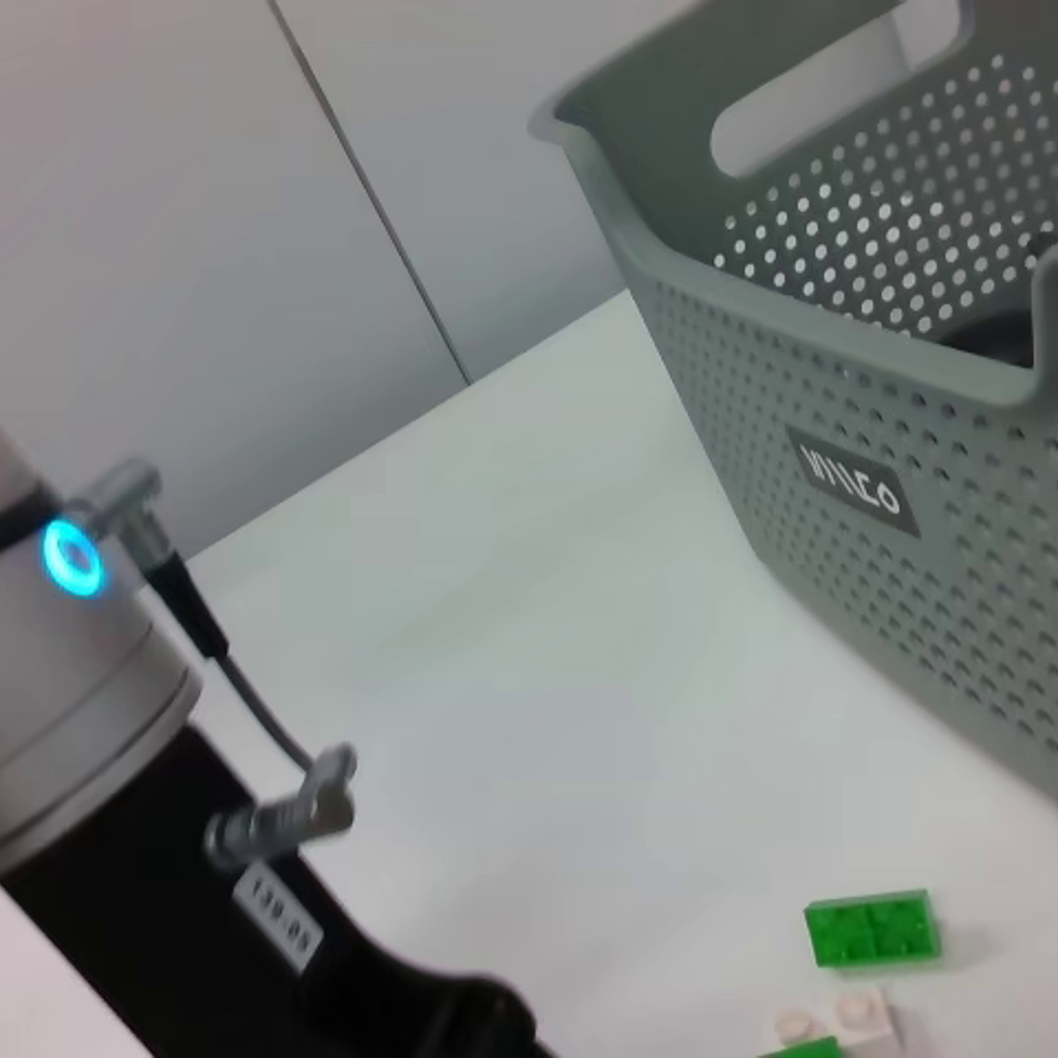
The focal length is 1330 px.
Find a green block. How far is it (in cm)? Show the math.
Pixel: (869, 929)
Edge pixels: (812, 939), (936, 924)
Size in the image = sqrt((936 - 812)**2 + (939 - 924)**2) = 125 px
Real size ~ 3.3 cm
Distance from the camera = focal length * real size / size in the image = 1330 * 3.3 / 125 = 35.1 cm
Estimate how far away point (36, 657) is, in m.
0.27
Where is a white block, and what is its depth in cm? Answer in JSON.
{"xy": [834, 1019], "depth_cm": 34.2}
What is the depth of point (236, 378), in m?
0.82
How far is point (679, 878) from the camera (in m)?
0.41
